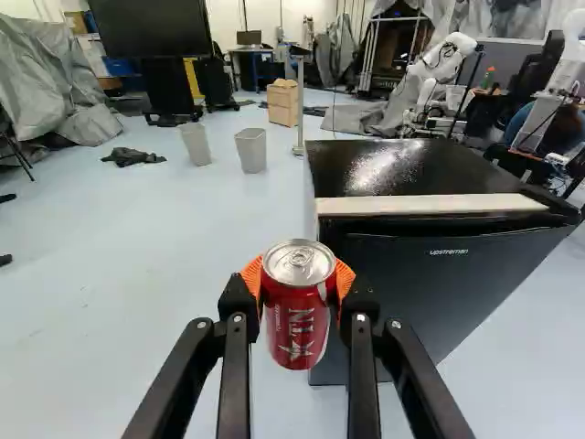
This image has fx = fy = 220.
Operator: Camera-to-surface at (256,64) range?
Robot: ~5.92 metres
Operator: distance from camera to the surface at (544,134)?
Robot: ~1.32 metres
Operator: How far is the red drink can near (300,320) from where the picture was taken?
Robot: ~0.17 metres
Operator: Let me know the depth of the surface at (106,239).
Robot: ~1.45 metres
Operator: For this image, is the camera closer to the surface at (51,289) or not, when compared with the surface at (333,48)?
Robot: yes
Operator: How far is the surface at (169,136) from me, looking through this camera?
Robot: ~3.20 metres
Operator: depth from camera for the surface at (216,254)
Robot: ~1.37 metres
